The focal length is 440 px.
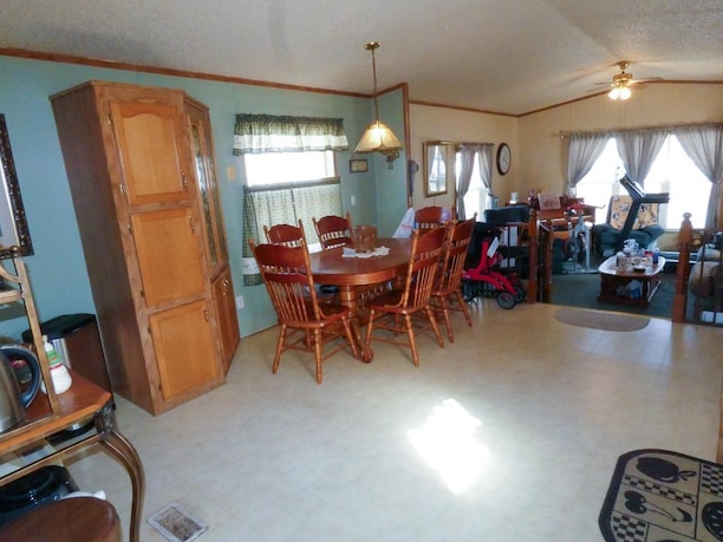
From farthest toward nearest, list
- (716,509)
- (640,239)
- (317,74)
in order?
(640,239), (317,74), (716,509)

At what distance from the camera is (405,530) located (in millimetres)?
1740

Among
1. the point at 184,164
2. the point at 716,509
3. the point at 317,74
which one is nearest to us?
the point at 716,509

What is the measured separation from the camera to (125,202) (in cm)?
247

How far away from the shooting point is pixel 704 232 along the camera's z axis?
353cm

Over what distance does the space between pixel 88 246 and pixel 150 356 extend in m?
0.84

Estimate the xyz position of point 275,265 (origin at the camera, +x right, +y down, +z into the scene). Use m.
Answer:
(-0.56, -0.04, 2.88)

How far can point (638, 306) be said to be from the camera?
170 inches

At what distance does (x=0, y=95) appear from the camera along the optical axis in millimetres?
2550

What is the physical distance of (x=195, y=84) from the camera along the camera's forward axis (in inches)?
139

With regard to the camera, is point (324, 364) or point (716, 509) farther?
point (324, 364)

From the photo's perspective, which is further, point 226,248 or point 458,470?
point 226,248

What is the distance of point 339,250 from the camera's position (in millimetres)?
3824

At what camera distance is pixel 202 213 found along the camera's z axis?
2879 mm

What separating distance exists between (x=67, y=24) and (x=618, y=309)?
4.77 metres

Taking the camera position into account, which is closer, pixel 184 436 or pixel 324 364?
pixel 184 436

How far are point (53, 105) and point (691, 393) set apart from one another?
4.20 metres

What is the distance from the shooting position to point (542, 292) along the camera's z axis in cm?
456

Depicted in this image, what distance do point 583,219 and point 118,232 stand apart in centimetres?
607

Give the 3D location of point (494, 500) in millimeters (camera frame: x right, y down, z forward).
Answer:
(570, 982, 1869)

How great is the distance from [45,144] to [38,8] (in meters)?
0.84

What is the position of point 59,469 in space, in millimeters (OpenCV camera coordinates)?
(-1157, 761, 1687)

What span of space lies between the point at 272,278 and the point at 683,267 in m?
3.34
